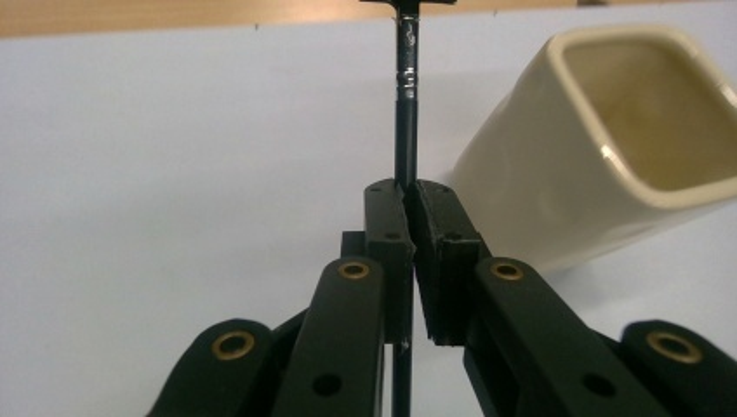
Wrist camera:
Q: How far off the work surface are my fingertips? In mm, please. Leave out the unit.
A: 102
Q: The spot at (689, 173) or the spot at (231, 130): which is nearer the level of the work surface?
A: spot at (231, 130)
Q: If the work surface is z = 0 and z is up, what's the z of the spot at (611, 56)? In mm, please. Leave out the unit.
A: 98
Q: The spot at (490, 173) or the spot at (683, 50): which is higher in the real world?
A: spot at (683, 50)
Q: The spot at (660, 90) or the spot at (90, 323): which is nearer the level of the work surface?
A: spot at (90, 323)
